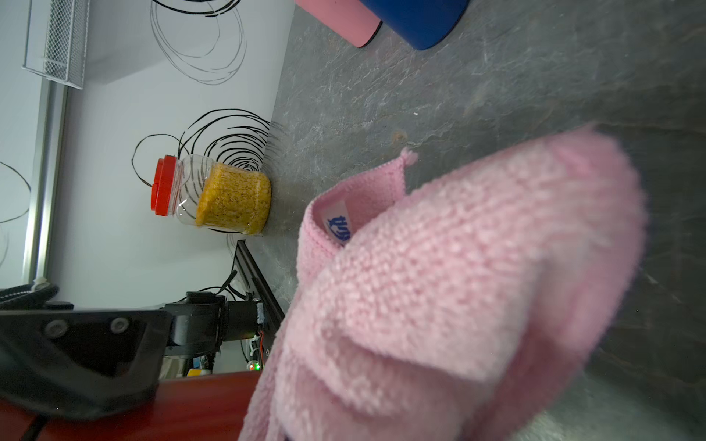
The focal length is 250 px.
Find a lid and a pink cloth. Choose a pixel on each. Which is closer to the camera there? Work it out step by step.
Lid: at (165, 170), depth ≈ 43.5 cm
Pink cloth: at (447, 320), depth ≈ 4.6 cm
Comparison: 4.6 < 43.5
Closer: pink cloth
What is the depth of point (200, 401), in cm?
9.6
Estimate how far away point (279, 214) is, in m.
0.483
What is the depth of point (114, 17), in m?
0.496
